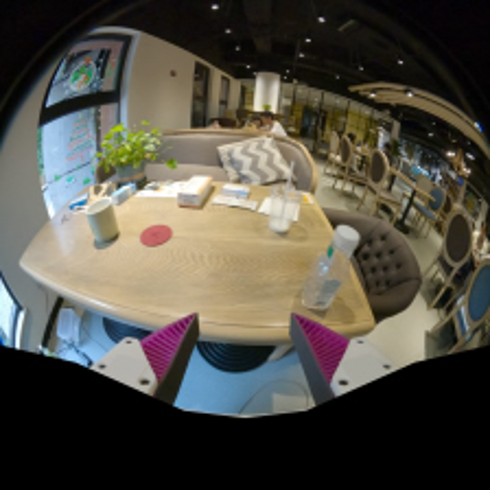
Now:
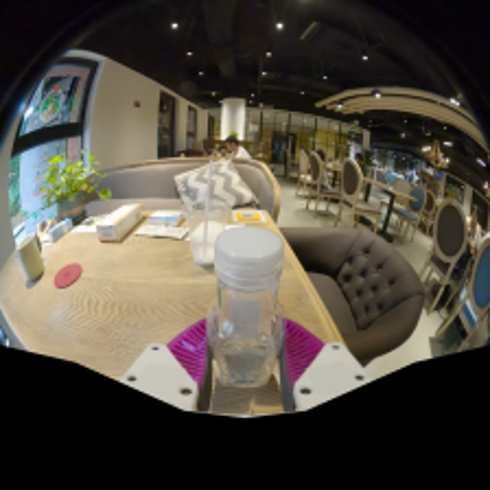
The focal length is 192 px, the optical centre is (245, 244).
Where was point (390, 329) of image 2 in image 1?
[392, 298]
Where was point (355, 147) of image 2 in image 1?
[384, 134]
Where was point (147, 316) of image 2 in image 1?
[248, 264]
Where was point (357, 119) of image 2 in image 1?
[389, 109]
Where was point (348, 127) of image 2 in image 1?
[379, 115]
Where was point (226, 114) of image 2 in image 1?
[260, 87]
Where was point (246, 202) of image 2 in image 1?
[285, 178]
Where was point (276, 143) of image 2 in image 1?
[306, 117]
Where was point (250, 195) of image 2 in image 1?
[289, 172]
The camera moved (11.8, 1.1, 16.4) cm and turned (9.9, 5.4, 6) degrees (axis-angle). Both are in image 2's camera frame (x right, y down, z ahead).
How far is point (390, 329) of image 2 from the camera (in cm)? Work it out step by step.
Same point in image 1: (392, 298)
Lens distortion: too large to triangulate
Depth ≈ 31.5 cm
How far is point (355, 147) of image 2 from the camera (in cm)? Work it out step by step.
Same point in image 1: (384, 134)
Lens distortion: too large to triangulate
Depth ≈ 512.3 cm
